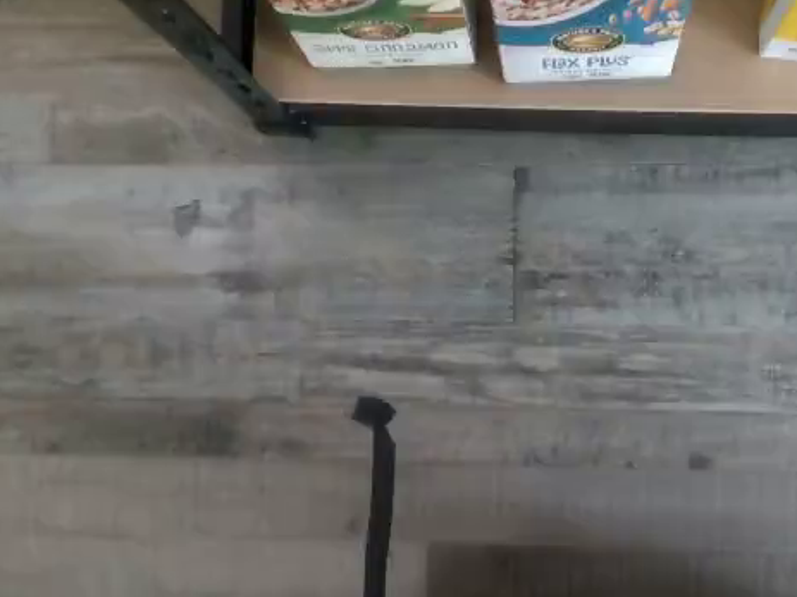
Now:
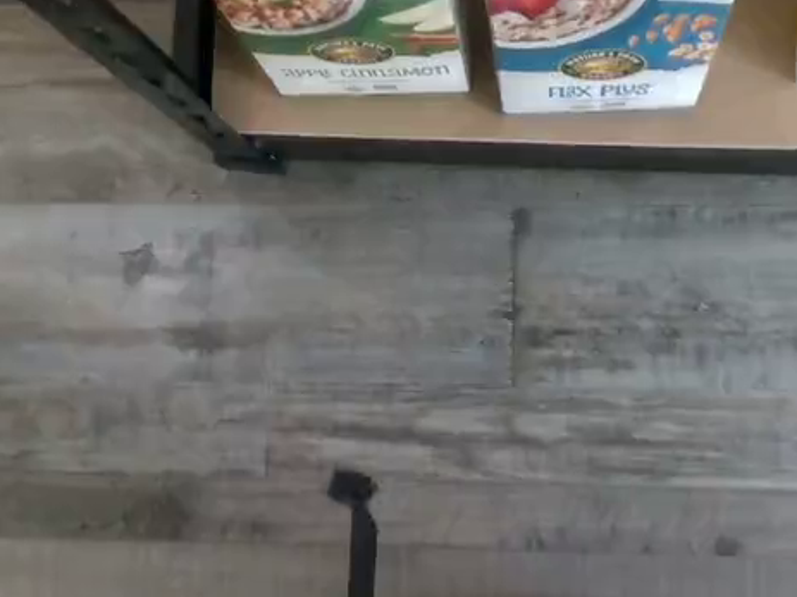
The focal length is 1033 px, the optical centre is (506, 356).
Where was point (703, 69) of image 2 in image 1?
[674, 44]
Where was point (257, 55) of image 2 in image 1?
[294, 34]
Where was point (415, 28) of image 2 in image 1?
[429, 9]
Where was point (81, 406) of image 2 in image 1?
[139, 342]
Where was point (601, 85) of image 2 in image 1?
[587, 57]
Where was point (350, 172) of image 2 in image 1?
[371, 137]
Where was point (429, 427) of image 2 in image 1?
[441, 359]
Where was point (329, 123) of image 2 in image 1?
[354, 92]
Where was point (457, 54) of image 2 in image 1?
[464, 31]
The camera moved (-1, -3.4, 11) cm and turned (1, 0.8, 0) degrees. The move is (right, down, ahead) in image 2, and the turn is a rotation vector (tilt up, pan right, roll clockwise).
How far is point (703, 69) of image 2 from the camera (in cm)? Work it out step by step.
In image 1: (674, 44)
Lens distortion: small
Corrected for the turn = (674, 44) rotated by (-1, -0.8, 0) degrees = (658, 64)
Shift in x = 658 - 703 = -45 px
Pixels from centre = 658 - 506 = 152 px
Depth = (focal length * move right - pixels from centre * move ahead) / shift = (1033 * (-1) - 152 * 11) / (-45) = (-1033 - 1672) / (-45) = -2705 / (-45) = 60.1 cm
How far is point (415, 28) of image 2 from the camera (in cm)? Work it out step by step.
In image 1: (429, 9)
Lens distortion: small
Corrected for the turn = (429, 9) rotated by (-1, -0.8, 0) degrees = (415, 29)
Shift in y = 29 - 28 = 1 px, too small to triangulate
Depth by eye ≈ 57.5 cm
